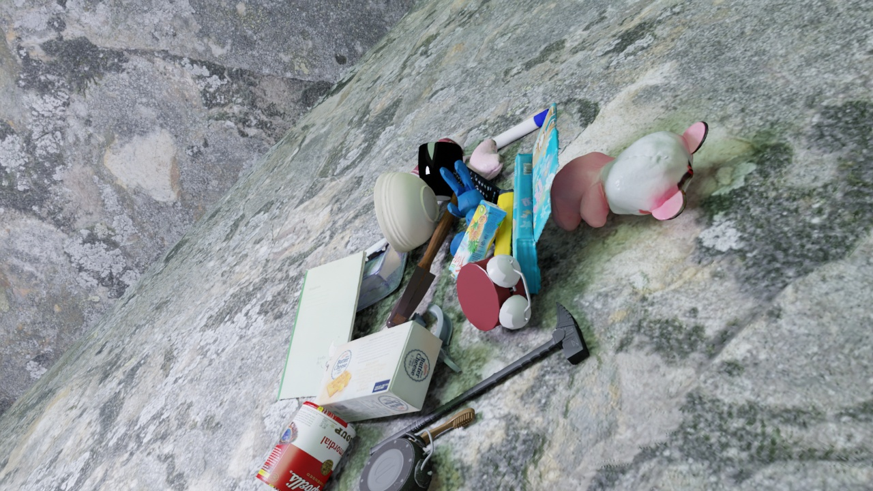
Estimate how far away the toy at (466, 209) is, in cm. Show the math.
Edge pixels: (455, 161), (455, 254)
Physical span ≈ 15.3 cm
Span in pixels = 254 − 161 = 93 px
Focal length ≈ 630 px
Depth = focal length × physical span / span in pixels = 630 × 15.3 / 93 = 103.6 cm
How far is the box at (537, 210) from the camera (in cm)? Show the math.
Edge pixels: (544, 118), (537, 293)
Physical span ≈ 24.3 cm
Span in pixels = √((544 − 537)² + (293 − 118)²) = 175 px
Depth = focal length × physical span / span in pixels = 630 × 24.3 / 175 = 87.5 cm
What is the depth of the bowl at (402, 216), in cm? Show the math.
Edge pixels: (405, 172), (405, 252)
Physical span ≈ 14.4 cm
Span in pixels = 252 − 172 = 80 px
Depth = focal length × physical span / span in pixels = 630 × 14.4 / 80 = 113.4 cm
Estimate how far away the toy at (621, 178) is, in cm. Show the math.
Edge pixels: (554, 219), (707, 125)
Physical span ≈ 23.5 cm
Span in pixels = √((707 − 554)² + (219 − 125)²) = 180 px
Depth = focal length × physical span / span in pixels = 630 × 23.5 / 180 = 82.2 cm
